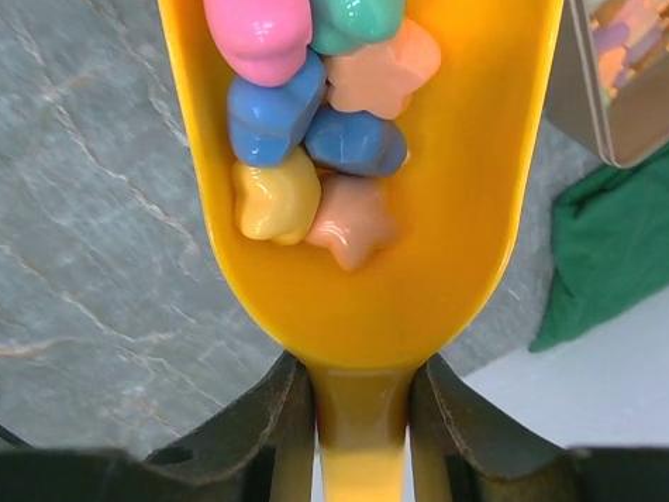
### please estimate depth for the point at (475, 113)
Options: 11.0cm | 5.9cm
11.0cm

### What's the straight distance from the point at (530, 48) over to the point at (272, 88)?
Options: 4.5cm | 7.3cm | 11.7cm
4.5cm

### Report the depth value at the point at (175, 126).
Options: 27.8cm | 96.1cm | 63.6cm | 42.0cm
27.8cm

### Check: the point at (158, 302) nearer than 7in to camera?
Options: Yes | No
No

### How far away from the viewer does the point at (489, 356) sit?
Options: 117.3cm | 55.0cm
55.0cm

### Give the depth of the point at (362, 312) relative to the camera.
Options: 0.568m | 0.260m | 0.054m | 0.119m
0.119m

